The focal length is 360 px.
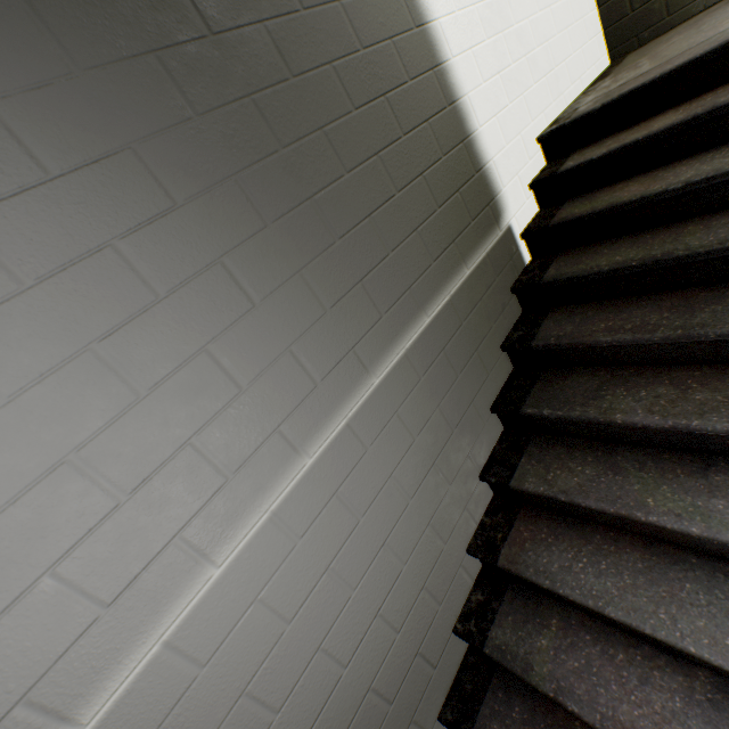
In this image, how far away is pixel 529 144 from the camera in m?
2.23

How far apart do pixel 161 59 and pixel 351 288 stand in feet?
2.69

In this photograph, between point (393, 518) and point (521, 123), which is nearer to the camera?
point (393, 518)

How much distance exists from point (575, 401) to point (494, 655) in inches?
44.2

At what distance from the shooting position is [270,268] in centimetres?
116

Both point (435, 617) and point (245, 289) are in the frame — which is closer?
point (245, 289)

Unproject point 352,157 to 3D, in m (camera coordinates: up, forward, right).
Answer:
(0.78, 1.37, -0.05)

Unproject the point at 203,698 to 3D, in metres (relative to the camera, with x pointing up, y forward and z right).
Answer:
(-0.92, 1.00, -0.44)

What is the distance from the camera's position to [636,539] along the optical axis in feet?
4.62

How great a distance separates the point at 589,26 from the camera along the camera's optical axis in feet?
9.49

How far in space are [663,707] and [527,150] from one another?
262cm

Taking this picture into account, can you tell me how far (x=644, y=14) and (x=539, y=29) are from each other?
1339 millimetres

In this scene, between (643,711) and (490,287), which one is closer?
(643,711)

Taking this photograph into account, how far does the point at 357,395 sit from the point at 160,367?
0.66 m

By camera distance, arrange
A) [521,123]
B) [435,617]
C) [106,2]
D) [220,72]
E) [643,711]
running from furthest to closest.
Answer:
[521,123] > [435,617] > [643,711] > [220,72] > [106,2]

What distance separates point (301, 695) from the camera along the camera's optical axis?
1.19 m

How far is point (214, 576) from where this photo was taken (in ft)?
3.38

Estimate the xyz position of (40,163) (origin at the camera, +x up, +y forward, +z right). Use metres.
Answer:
(0.45, 0.82, -0.73)

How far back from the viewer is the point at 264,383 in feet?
3.73

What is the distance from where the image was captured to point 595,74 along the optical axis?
2.95 m

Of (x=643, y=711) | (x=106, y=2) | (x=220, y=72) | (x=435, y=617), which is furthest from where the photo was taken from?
(x=435, y=617)

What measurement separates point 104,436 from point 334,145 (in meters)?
1.19

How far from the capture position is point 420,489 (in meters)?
1.57
